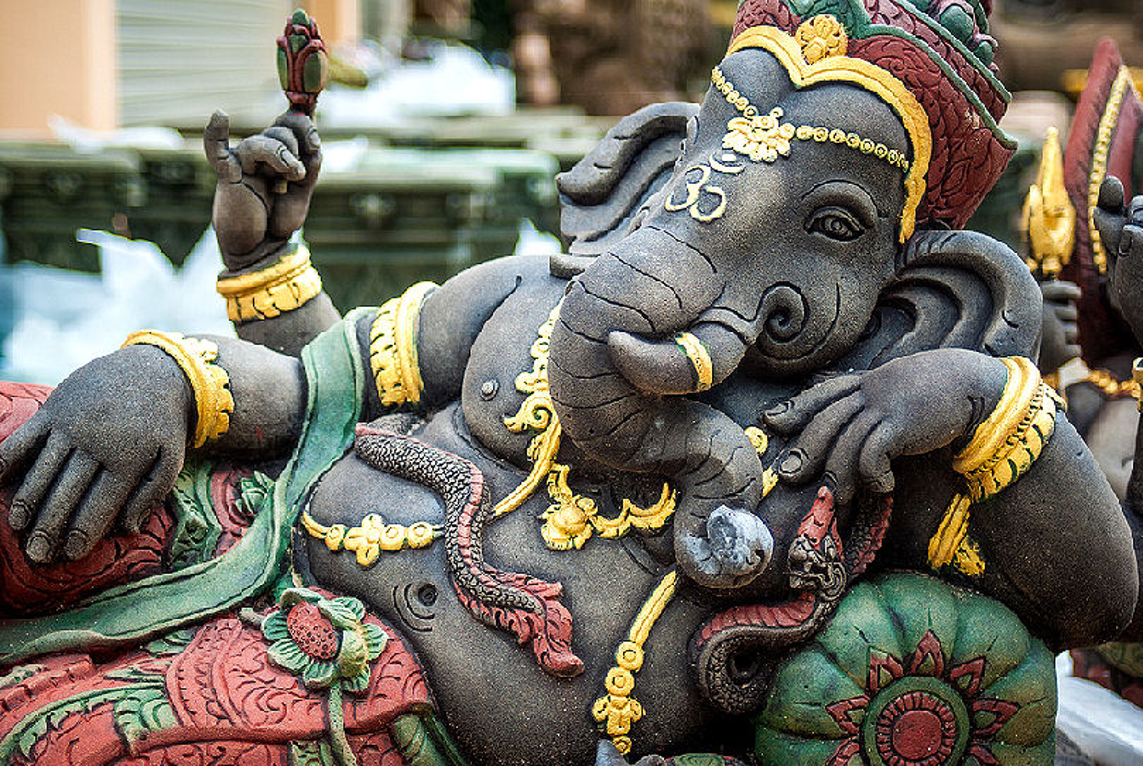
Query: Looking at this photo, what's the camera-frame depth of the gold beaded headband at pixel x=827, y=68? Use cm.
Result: 125.6 centimetres
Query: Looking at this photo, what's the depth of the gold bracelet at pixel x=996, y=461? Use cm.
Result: 126.1 centimetres
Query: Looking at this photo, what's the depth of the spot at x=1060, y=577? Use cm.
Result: 128.8 centimetres
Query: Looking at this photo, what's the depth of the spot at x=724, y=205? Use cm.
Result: 125.3 centimetres
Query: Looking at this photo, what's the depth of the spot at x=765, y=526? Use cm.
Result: 126.3 centimetres
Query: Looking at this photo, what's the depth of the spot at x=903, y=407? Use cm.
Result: 125.1 centimetres
